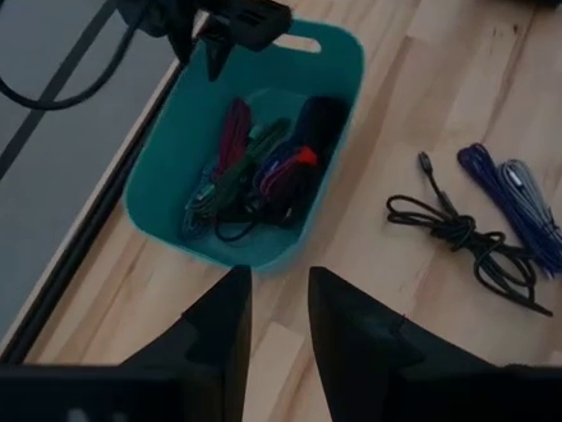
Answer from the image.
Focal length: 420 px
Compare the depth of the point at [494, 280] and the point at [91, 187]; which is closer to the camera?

The point at [494, 280].

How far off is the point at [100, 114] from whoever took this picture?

1565 mm.

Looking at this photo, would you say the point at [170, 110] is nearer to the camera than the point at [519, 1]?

Yes.

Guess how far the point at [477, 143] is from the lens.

513 mm.

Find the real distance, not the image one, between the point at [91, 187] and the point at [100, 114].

306 mm.

